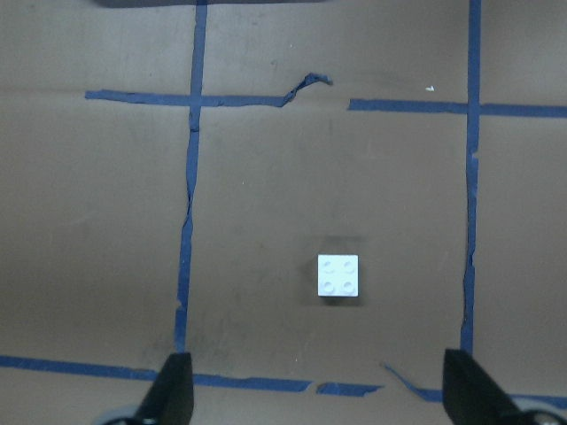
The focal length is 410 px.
**please estimate depth for the point at (501, 305)
[cm]**
33.6

**Guess how far the point at (426, 126) is from the lens. [cm]**
34.9

**depth from camera for the point at (440, 65)
[cm]**
35.1

**How much distance separates the camera from the point at (320, 172), in cm?**
35.3

**What's the z-distance of the point at (119, 330) from the camera, in cm?**
35.6

